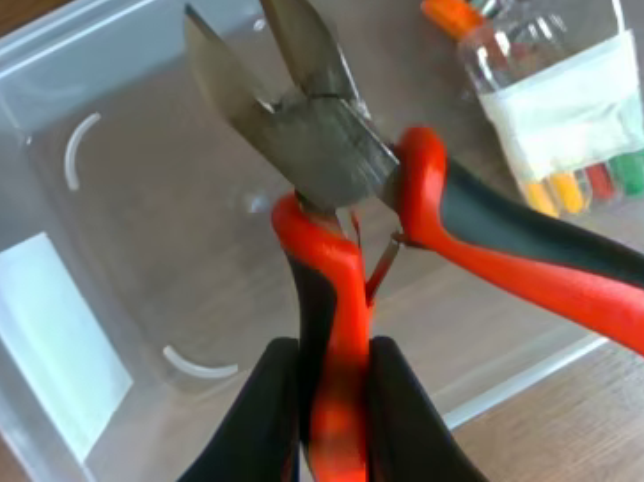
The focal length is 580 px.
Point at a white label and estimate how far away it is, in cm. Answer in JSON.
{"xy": [27, 295], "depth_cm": 22.2}
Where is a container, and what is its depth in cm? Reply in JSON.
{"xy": [71, 192], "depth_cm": 28.1}
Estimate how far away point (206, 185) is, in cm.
28.8
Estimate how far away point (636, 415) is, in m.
0.323
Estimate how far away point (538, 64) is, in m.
0.270
